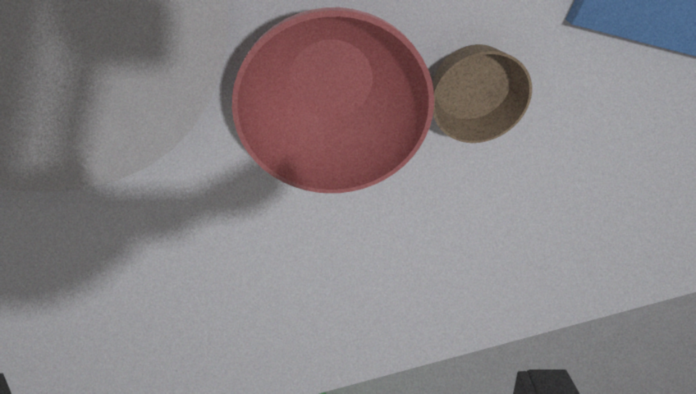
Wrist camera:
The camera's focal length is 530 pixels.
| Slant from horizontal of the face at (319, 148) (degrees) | 50 |
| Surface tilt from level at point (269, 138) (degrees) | 60 |
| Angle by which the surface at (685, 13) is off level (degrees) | 0 |
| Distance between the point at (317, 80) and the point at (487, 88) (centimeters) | 10.1 |
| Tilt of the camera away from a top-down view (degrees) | 37 |
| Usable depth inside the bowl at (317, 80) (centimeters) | 3.9 |
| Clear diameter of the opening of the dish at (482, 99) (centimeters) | 5.3 |
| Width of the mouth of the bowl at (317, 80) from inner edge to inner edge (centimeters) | 9.8 |
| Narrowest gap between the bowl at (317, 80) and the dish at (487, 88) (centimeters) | 1.0 |
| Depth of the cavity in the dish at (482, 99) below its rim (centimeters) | 1.9 |
